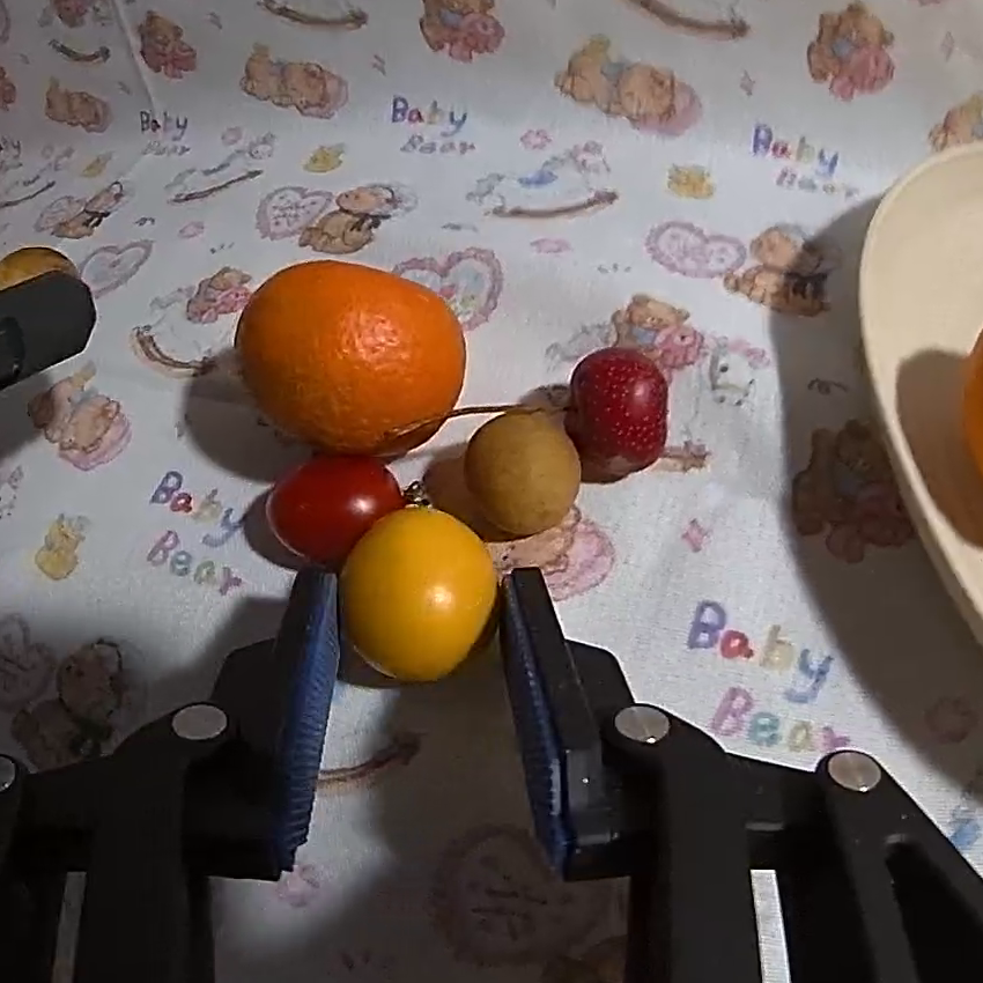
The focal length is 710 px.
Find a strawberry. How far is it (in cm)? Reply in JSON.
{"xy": [621, 390], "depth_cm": 13.7}
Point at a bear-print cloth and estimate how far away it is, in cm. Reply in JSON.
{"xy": [582, 29], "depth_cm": 20.7}
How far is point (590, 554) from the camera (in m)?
0.140
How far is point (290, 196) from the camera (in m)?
0.243
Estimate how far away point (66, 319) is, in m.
0.136
